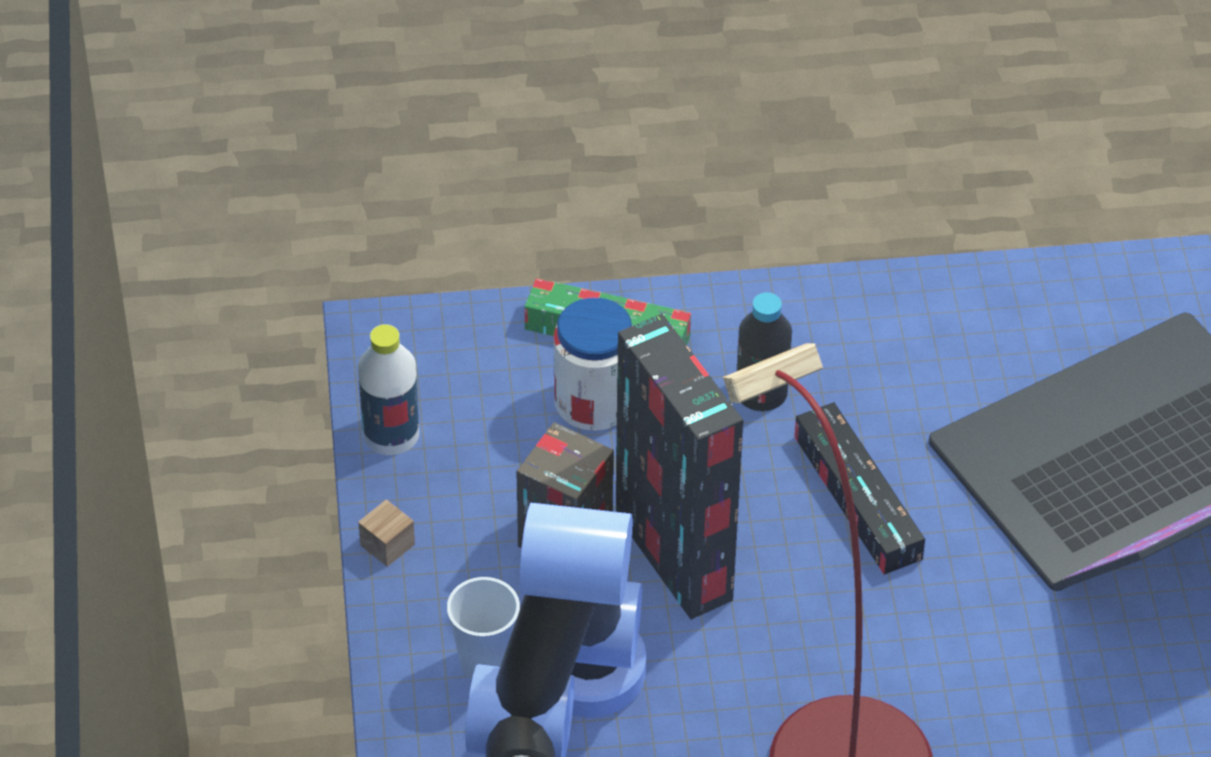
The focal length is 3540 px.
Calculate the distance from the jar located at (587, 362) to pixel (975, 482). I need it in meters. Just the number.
0.43

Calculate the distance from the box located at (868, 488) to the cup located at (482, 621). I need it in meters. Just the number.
0.44

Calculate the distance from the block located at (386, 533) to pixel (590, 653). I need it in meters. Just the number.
0.29

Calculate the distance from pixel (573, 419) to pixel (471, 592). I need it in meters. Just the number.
0.30

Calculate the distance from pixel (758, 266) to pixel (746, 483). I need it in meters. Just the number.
1.35

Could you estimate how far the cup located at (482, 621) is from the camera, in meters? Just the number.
3.58

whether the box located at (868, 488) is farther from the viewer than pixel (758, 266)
No

